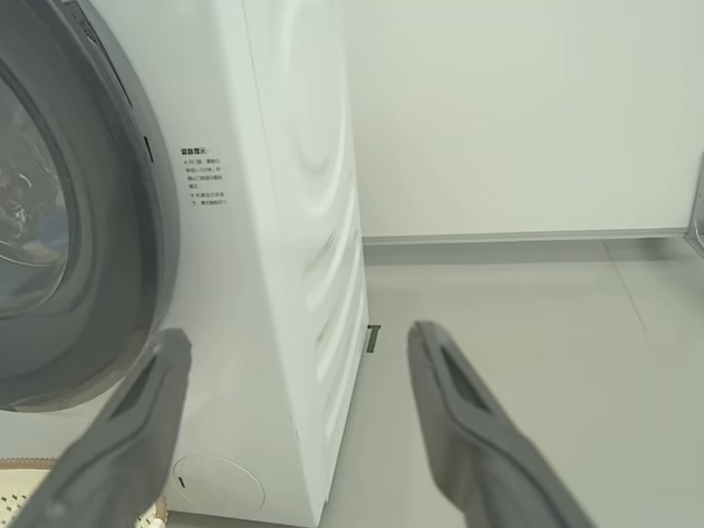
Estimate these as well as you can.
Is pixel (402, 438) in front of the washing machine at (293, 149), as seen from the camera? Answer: no
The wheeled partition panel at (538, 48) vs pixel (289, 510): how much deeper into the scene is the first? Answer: 34.6 centimetres
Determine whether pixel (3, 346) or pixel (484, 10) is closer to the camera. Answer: pixel (3, 346)
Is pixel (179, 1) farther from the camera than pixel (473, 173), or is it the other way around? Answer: pixel (473, 173)
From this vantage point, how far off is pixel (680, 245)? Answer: 117.3 centimetres
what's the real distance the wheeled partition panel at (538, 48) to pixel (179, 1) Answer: 75.5 centimetres
